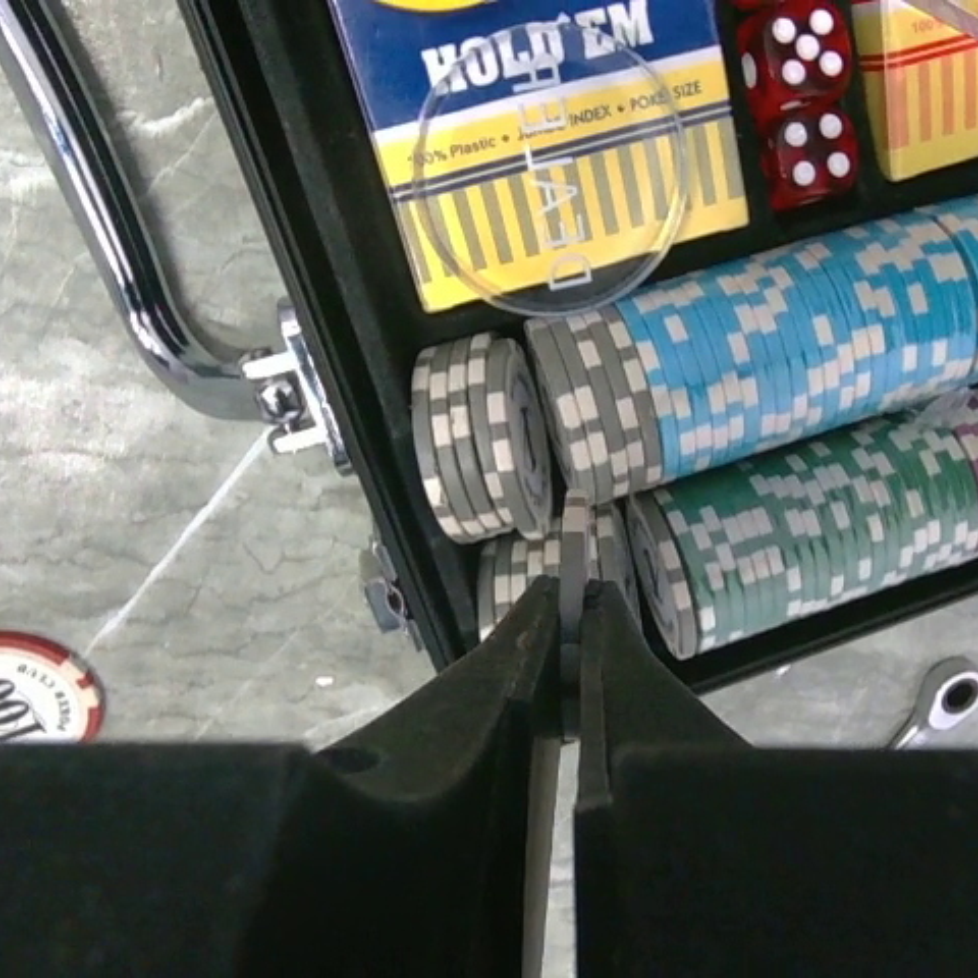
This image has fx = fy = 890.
Operator: Which side would I find the card deck at x=402, y=98 on relative to my fingers, left or right?
Robot: Left
Operator: Check whether the grey chips at x=492, y=439 sits less than 0.07 m away from the jaw tips. True or false?
Robot: True
Operator: At what distance from the camera does the card deck at x=402, y=98 appear?
Robot: About 0.149 m
